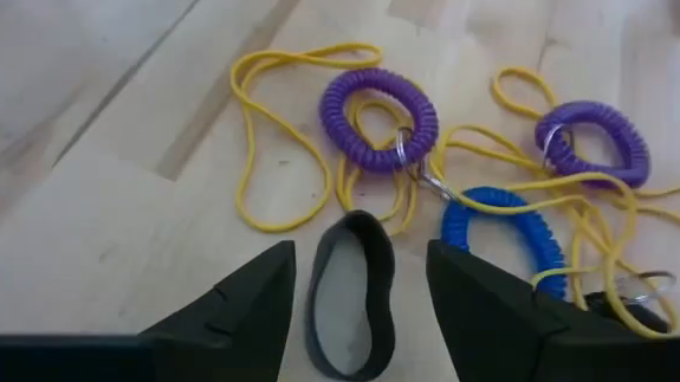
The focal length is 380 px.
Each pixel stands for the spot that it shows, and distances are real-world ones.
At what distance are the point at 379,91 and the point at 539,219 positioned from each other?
9.0 cm

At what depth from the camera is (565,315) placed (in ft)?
0.217

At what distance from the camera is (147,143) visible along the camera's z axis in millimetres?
153

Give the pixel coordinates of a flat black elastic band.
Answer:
[350,296]

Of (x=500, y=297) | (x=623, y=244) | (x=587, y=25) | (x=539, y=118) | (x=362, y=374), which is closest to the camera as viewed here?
(x=500, y=297)

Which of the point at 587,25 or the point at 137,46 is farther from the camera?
the point at 587,25

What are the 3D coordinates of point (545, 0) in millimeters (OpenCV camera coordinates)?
(127, -118, 238)

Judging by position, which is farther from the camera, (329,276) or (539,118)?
(539,118)

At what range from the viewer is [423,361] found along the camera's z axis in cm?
13.6

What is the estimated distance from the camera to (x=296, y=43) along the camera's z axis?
0.621 feet

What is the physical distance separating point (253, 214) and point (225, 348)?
0.099 m

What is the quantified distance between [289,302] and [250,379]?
0.030 metres

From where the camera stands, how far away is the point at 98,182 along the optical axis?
14.3cm

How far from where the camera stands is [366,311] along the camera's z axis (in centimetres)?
14.0

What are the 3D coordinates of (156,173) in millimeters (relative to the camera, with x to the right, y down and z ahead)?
(-72, -7, 149)

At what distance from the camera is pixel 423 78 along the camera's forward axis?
19.3cm

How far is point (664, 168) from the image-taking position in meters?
0.194

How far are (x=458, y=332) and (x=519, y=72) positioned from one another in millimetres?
165
